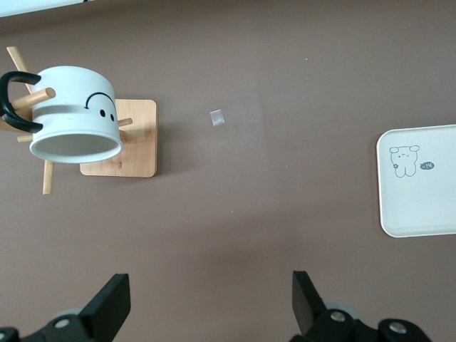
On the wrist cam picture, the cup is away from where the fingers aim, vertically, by 9.9 cm up.
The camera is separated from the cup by 28.6 cm.
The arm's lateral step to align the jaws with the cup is 15.3 cm left.
